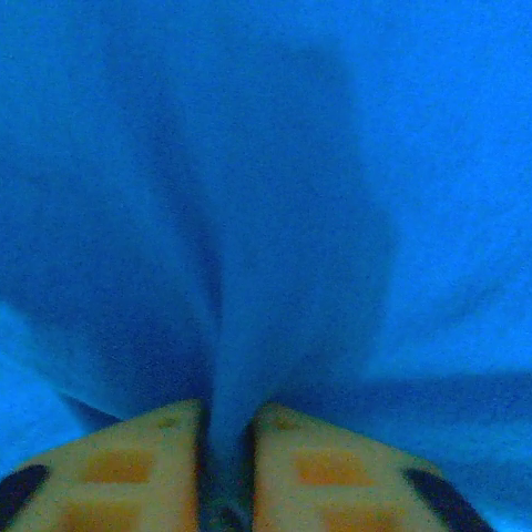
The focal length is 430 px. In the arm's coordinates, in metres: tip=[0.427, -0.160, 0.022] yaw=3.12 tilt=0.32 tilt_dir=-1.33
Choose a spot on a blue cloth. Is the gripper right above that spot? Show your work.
Blue cloth: pixel (238, 205)
Spot straight below the gripper: (224, 423)
Gap right in the image ≈ 0.003 m
Gap up in the image ≈ 0.046 m
Image right, in the arm's axes = (cos(yaw), sin(yaw)) = (cos(3.12), sin(3.12)) = (-1.000, 0.022)
Image up, in the arm's axes = (-sin(yaw), cos(yaw)) = (-0.022, -1.000)
Move = gap right × image right + gap up × image up = 0.003 × (-1.000, 0.022) + 0.046 × (-0.022, -1.000) = (-0.004, -0.046) m
Target = tip + move = (0.427, -0.160) + (-0.004, -0.046) = (0.423, -0.206) m
Distance to move = √((-0.004)² + (-0.046)²) = 0.046 m
Lined up (within 0.02 m)? 0.046 ≥ 0.02, so no
